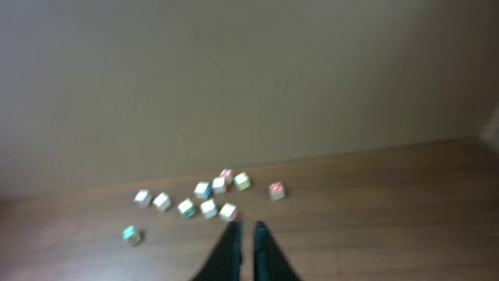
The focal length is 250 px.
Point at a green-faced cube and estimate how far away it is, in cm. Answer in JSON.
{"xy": [130, 232], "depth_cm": 62.4}
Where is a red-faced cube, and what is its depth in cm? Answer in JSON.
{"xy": [276, 188], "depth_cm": 65.6}
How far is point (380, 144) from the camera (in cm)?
73.0
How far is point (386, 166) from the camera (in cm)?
68.6
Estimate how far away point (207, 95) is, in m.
0.626
